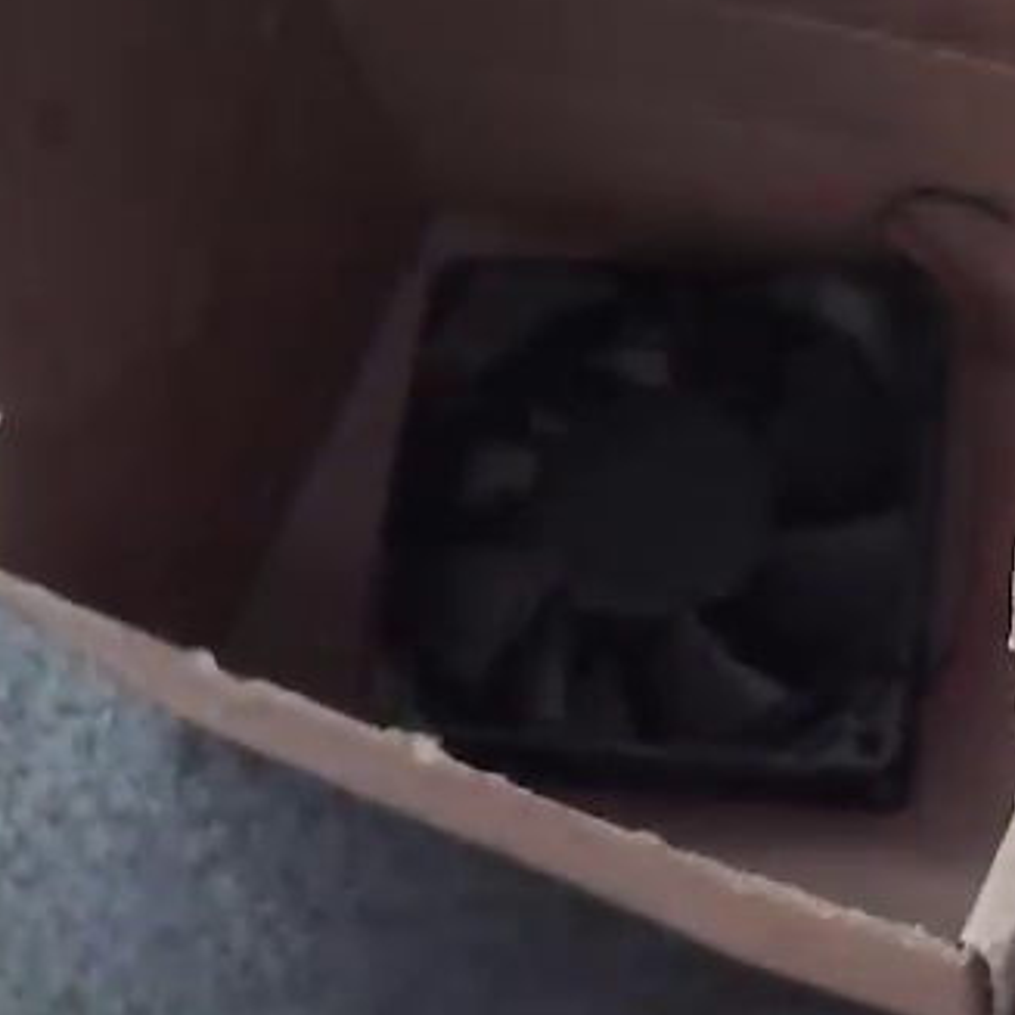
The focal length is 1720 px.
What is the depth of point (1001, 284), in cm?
29.2
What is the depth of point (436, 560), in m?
0.304
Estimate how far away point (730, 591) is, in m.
0.283
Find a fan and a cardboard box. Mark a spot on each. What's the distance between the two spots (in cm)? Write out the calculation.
Fan: at (665, 482), depth ~ 29.3 cm
Cardboard box: at (162, 79), depth ~ 27.3 cm
Difference in the image plane ~ 10.9 cm
Depth difference = 29.3 - 27.3 = 2.0 cm
Distance = sqrt(difference in the image plane**2 + depth difference**2) = sqrt(10.9**2 + 2.0**2) = 11.1 cm
